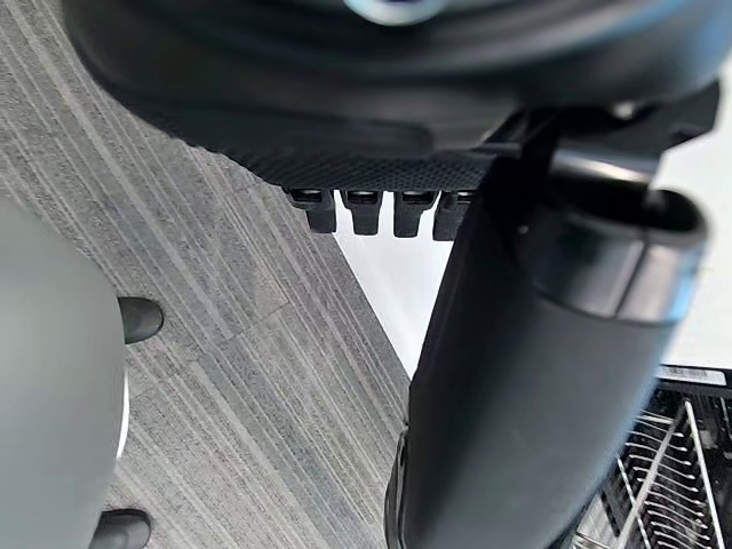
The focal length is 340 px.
How far away from the viewer does the spot at pixel (398, 264) sit?
Answer: 59.5 cm
Can you measure the spot at pixel (212, 381) to the ribbed grey carpet floor seen at (230, 344)?
Answer: 6.4 cm
